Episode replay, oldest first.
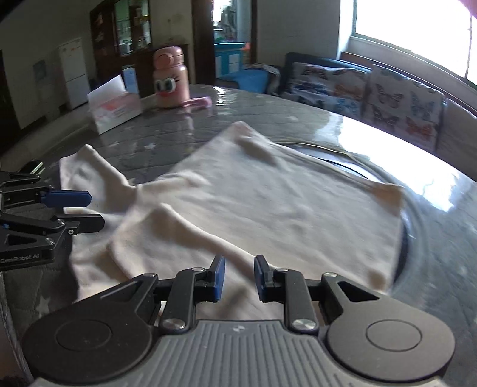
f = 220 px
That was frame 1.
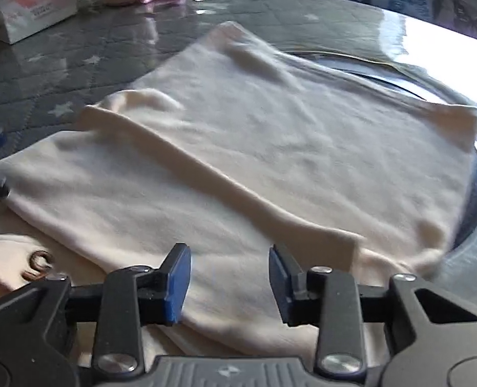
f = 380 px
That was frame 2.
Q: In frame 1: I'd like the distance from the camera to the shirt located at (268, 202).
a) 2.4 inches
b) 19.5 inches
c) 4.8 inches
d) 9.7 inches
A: d
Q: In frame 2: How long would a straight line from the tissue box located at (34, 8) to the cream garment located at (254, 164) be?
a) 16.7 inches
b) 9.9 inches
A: a
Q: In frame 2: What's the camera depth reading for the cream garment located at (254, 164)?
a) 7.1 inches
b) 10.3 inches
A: b
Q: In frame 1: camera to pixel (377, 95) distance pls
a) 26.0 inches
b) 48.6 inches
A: b
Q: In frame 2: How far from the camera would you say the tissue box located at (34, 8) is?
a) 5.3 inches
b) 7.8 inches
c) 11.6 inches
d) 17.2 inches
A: d
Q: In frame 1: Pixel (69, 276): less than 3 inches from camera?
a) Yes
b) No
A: b
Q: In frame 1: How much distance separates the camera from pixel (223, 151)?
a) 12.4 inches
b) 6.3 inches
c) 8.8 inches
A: a
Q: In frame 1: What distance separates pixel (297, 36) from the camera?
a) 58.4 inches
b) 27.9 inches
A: a
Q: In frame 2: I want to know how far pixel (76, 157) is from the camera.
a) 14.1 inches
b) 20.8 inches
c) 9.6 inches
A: c
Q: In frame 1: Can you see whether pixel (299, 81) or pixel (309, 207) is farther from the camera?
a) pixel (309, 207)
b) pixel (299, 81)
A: b
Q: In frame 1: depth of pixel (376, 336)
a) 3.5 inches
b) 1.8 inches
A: b
